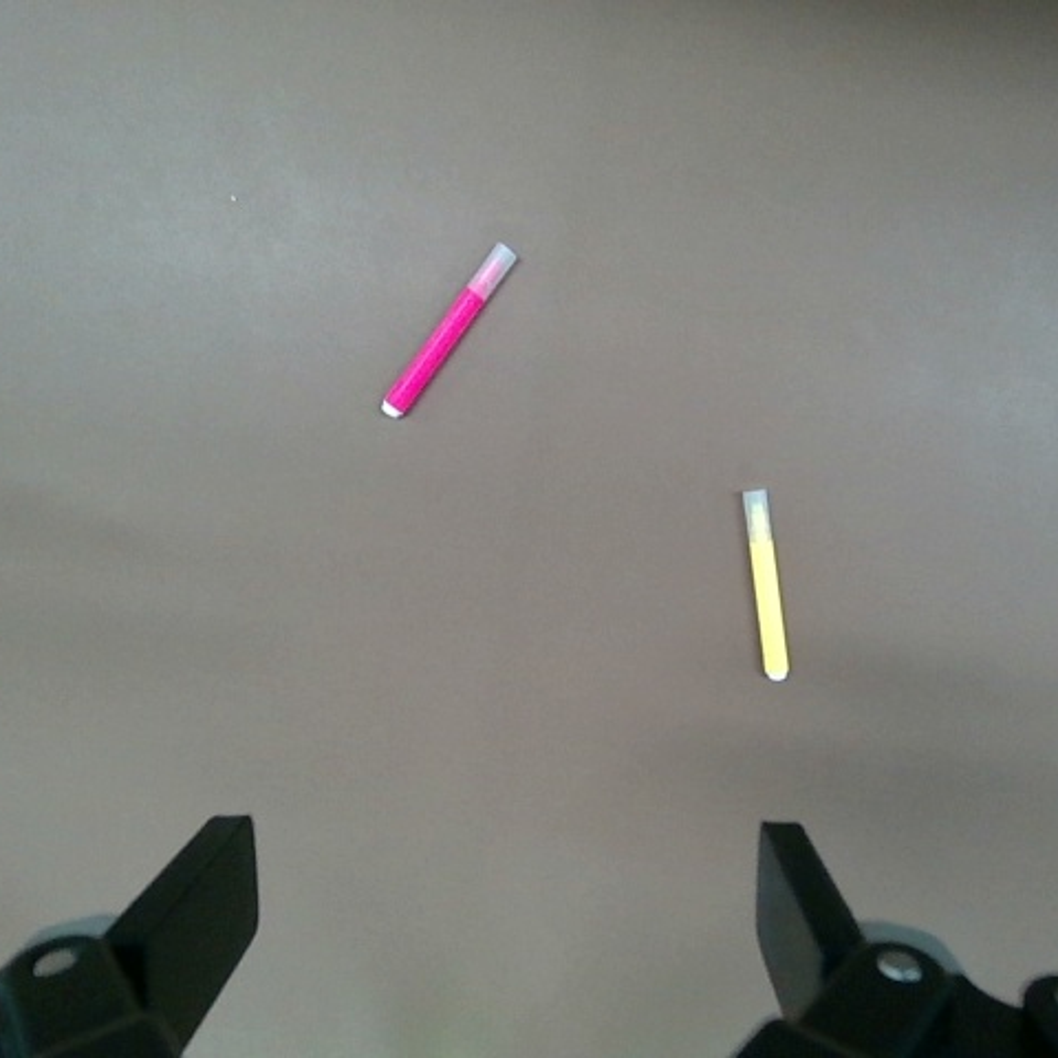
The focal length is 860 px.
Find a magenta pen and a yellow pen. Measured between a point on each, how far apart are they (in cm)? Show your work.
Magenta pen: pixel (448, 331), depth ≈ 55.8 cm
Yellow pen: pixel (765, 583), depth ≈ 58.1 cm
Difference across the image ≈ 27.0 cm
Depth difference = 58.1 − 55.8 = 2.3 cm
Straight-line distance = √(difference across the image² + depth difference²) = √(27.0² + 2.3²) = 27.1 cm
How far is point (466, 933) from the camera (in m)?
0.63
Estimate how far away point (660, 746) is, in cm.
60.4
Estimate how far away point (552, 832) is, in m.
0.62
